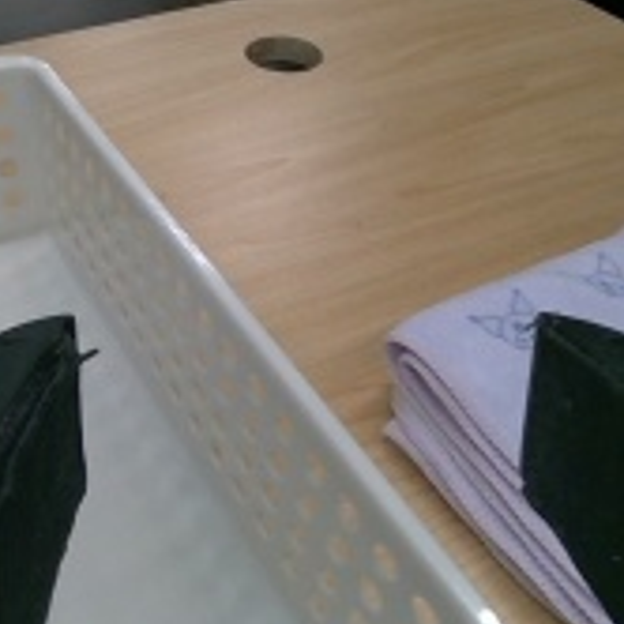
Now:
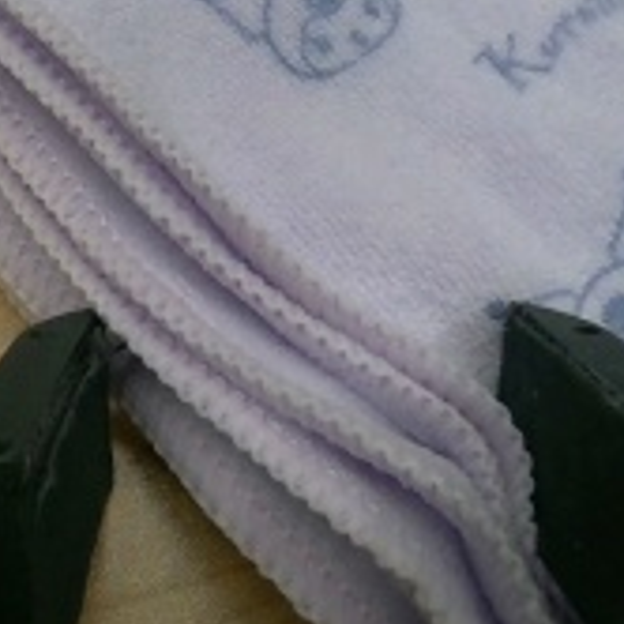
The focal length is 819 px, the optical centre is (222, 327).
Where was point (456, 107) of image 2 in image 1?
out of view
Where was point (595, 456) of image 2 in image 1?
on the gripper
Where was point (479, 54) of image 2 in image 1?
out of view
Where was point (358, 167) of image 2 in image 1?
out of view
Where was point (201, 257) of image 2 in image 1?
hidden
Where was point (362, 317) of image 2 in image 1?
out of view
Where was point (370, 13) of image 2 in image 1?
out of view
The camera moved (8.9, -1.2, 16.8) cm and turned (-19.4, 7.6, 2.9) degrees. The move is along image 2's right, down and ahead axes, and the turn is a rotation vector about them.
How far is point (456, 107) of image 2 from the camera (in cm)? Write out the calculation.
Same point in image 1: out of view, so can't triangulate
Estimated depth ≈ 9.7 cm
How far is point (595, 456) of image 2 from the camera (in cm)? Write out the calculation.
Same point in image 1: it moves with the camera, so can't triangulate
Estimated depth ≈ 7.4 cm
